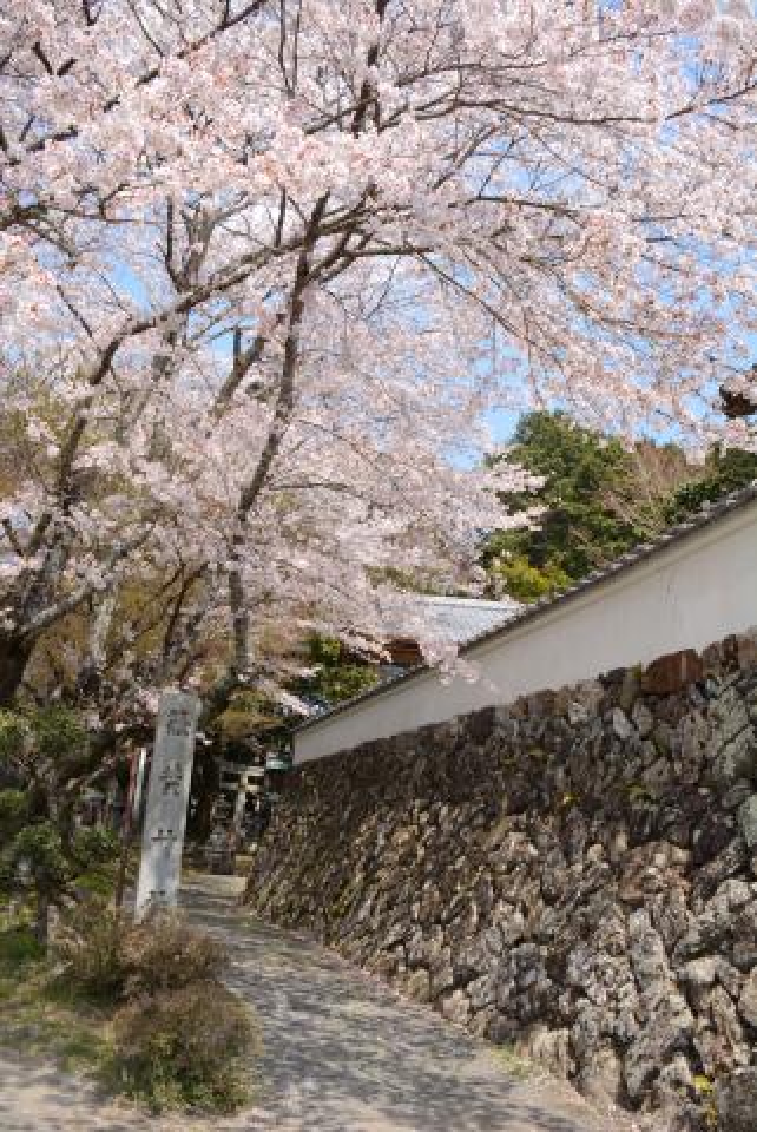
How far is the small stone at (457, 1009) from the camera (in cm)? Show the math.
Edge pixels: (459, 989), (459, 1024)
Actual size ≈ 26.6 cm
Size in pixels = 1024 − 989 = 35 px
Focal length ≈ 1180 px
Depth = focal length × actual size ÷ size in pixels = 1180 × 26.6 ÷ 35 = 896.8 cm
